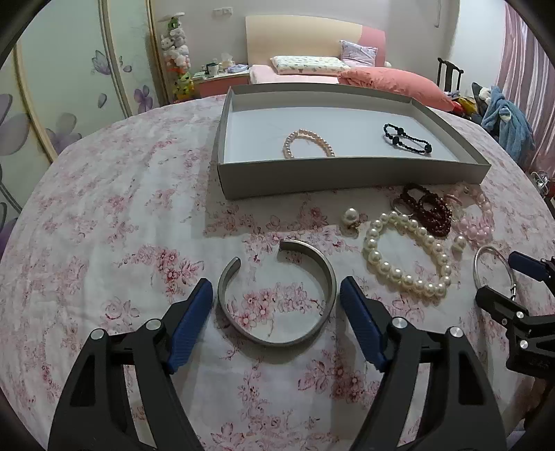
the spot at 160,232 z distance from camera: 0.145 m
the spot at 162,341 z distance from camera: 0.065 m
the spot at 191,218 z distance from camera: 0.154 m
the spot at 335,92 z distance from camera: 0.280 m
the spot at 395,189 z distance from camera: 0.173 m
